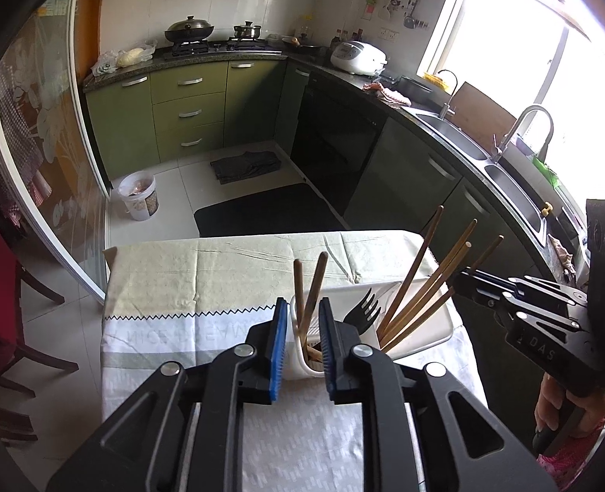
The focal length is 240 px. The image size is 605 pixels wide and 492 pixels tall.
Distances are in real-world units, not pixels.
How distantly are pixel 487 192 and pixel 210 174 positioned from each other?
5.130 ft

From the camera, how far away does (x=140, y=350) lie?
0.780 ft

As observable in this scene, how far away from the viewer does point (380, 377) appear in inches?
2.44

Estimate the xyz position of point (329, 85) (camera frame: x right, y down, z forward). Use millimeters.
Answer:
(140, -829, 1021)

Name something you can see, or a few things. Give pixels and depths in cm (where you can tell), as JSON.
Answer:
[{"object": "tablecloth", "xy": [211, 272], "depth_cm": 33.1}, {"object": "white tray", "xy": [439, 327], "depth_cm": 17.6}, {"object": "black fork", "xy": [362, 309], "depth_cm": 18.6}, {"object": "white utensil holder", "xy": [300, 365]}]

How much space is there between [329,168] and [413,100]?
25.61 inches

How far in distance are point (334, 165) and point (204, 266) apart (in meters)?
1.09

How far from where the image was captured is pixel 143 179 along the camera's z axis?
1.15 meters

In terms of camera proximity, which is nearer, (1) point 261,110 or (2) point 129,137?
(2) point 129,137

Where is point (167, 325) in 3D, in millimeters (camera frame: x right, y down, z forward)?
(-180, 107, 269)

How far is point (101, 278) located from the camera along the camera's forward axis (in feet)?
2.59

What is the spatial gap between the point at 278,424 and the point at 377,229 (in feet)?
3.45

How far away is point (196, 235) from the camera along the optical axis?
1196 mm

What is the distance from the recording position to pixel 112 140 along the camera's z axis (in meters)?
0.99

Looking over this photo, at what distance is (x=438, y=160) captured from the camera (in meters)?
0.73

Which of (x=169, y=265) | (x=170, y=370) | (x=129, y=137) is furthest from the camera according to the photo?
(x=129, y=137)

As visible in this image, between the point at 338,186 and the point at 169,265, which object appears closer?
the point at 169,265

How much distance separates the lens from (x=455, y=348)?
32.8cm
